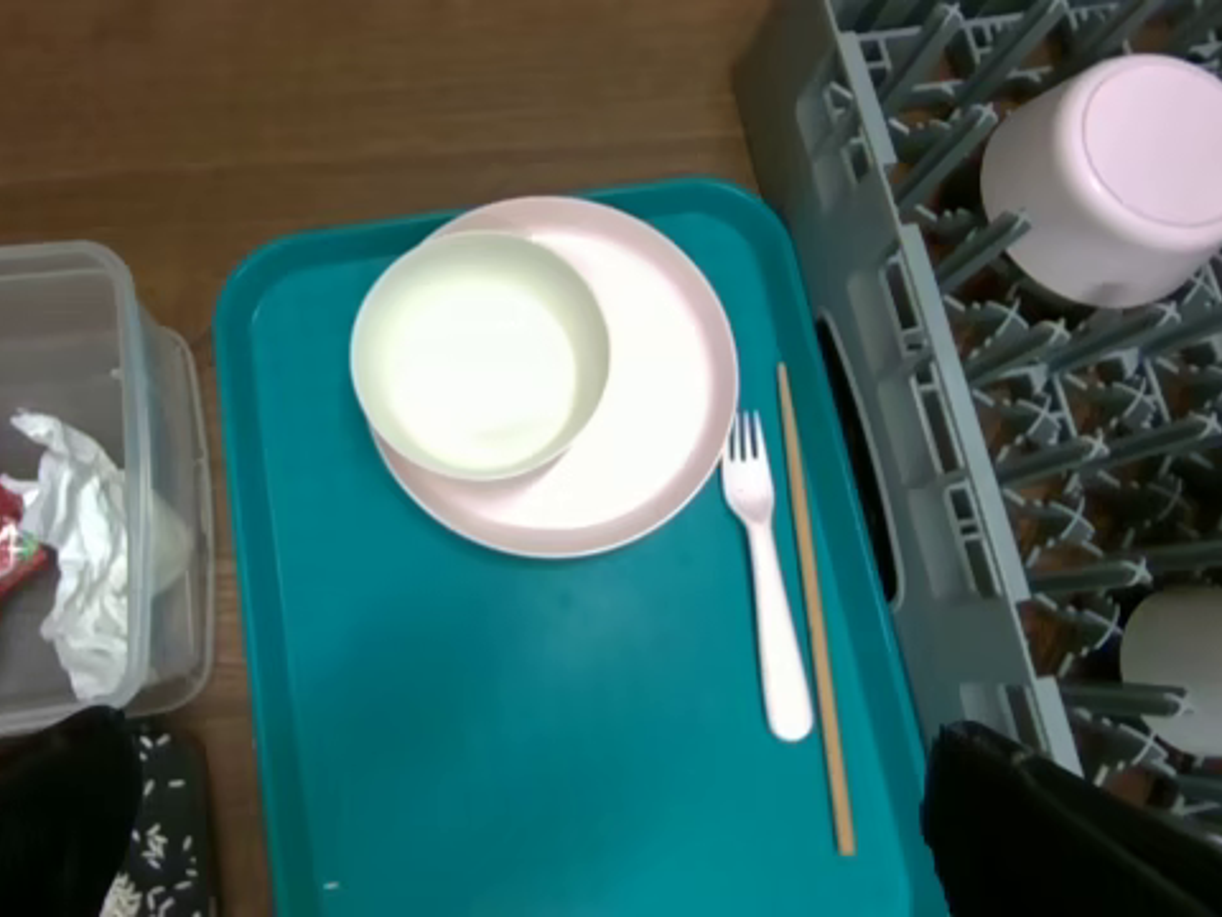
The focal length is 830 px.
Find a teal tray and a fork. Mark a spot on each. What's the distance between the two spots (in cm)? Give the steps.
Teal tray: pixel (523, 760), depth ≈ 38.9 cm
Fork: pixel (744, 469), depth ≈ 41.7 cm
Offset in the image plane ≈ 17.6 cm
Depth offset = 41.7 - 38.9 = 2.8 cm
Distance = √(offset in the image plane² + depth offset²) = √(17.6² + 2.8²) = 17.8 cm
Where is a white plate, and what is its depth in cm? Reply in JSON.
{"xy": [579, 508], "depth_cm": 41.0}
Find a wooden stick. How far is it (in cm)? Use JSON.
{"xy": [790, 421], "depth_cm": 42.6}
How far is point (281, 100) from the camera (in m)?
0.458
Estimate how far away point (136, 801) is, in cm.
9.8
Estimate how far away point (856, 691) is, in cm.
40.2
